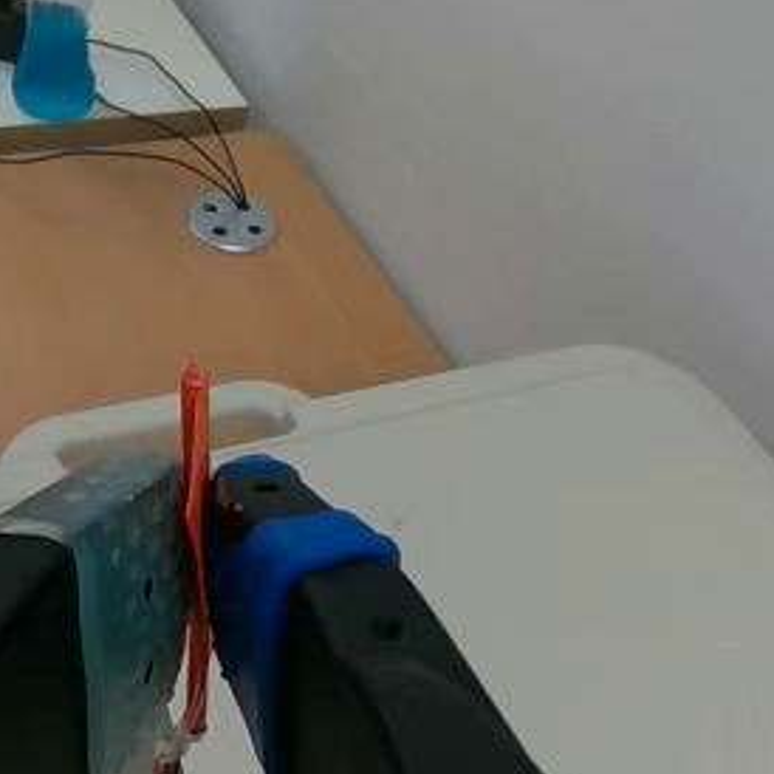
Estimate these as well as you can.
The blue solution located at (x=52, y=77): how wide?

5.8cm

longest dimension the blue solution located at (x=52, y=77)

9.3cm

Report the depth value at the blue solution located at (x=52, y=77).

92.2cm

